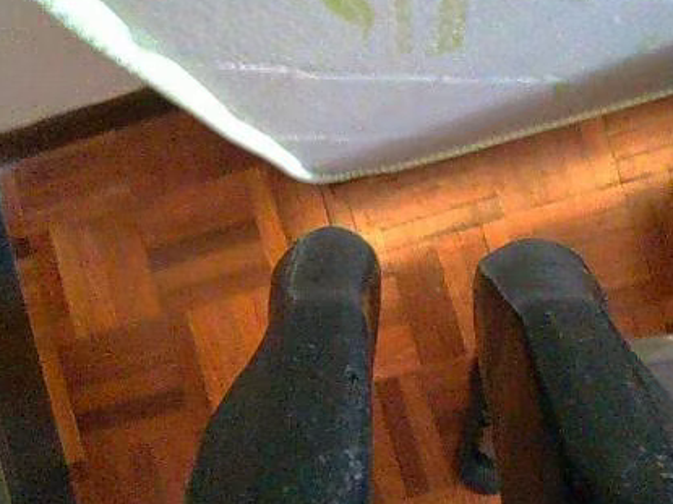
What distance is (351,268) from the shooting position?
8.9 cm

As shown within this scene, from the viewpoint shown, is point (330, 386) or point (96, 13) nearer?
point (330, 386)

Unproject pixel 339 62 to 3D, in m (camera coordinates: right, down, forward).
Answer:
(0.001, -0.082, 0.283)

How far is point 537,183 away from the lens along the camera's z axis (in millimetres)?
638

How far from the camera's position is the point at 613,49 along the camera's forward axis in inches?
15.68

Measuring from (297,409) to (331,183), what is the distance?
621 mm

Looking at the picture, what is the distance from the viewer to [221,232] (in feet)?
2.27

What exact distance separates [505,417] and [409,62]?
256mm

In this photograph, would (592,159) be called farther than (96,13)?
Yes

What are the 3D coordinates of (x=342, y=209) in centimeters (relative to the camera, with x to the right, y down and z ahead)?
(0.6, -4.3, 67.0)

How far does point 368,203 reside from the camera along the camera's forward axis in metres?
0.67

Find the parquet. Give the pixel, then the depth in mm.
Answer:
[180,298], 701 mm

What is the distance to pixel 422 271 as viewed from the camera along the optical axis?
659 millimetres

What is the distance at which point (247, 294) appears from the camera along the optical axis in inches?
27.23

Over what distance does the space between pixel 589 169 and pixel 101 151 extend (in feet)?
1.65

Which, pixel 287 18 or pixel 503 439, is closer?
pixel 503 439

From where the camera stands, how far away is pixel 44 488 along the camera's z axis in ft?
2.26

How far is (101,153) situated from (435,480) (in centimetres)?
48.6
